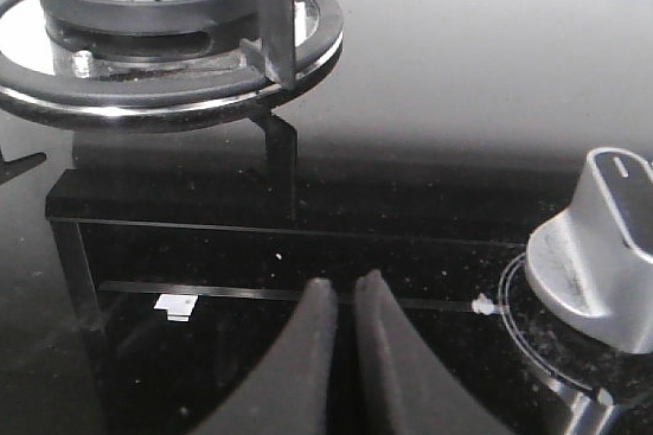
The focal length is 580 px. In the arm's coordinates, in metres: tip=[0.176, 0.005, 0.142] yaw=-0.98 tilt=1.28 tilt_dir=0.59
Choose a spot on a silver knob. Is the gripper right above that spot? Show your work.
Silver knob: at (616, 250)
Where the gripper would land: (335, 418)
Gap right in the picture ~ 0.063 m
Gap up in the picture ~ 0.023 m
Picture right, in the arm's axes = (cos(yaw), sin(yaw)) = (cos(-0.98), sin(-0.98)) = (0.557, -0.830)
Picture up, in the arm's axes = (-sin(yaw), cos(yaw)) = (0.830, 0.557)
Move = gap right * picture right + gap up * picture up = 0.063 * (0.557, -0.830) + 0.023 * (0.830, 0.557) = (0.054, -0.039) m
Goal = tip + move = (0.176, 0.005) + (0.054, -0.039) = (0.230, -0.034) m
Distance to move = sqrt(0.054**2 + (-0.039)**2) = 0.067 m
Lined up (within 0.02 m)? 0.067 >= 0.02, so no
